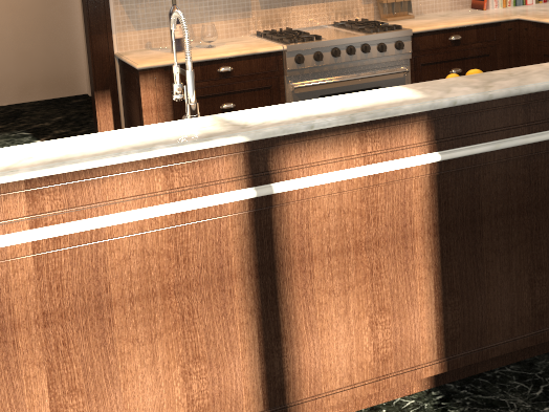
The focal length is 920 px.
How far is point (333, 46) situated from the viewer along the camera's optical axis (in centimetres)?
585

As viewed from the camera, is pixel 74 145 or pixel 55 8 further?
pixel 55 8

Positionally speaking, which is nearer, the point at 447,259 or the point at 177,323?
the point at 177,323

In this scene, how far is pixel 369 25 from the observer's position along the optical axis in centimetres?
615

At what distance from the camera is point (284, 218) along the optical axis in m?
3.06

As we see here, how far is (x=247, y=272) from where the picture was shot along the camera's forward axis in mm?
3060

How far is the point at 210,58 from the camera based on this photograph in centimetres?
560

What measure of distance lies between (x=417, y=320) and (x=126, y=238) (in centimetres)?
111

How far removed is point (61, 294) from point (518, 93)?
1.67 m

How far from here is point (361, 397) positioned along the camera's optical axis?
3.44 meters

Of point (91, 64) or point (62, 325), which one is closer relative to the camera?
point (62, 325)

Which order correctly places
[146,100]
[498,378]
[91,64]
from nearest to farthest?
[498,378] → [146,100] → [91,64]

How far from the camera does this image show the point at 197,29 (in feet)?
20.2

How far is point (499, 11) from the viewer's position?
21.8 ft

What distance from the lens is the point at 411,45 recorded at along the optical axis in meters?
6.06

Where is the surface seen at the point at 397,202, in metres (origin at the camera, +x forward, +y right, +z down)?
(3.20, 0.42, -0.01)

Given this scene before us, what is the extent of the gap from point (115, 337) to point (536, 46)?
4294 millimetres

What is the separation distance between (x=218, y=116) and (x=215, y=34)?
2837 millimetres

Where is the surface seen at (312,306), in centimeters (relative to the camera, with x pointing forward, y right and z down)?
(318, 13, 33)

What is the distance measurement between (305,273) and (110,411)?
735 mm

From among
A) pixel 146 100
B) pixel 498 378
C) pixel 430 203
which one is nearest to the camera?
pixel 430 203

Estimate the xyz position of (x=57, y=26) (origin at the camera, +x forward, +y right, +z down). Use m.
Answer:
(9.26, -2.20, -1.80)

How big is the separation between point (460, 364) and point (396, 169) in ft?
2.64
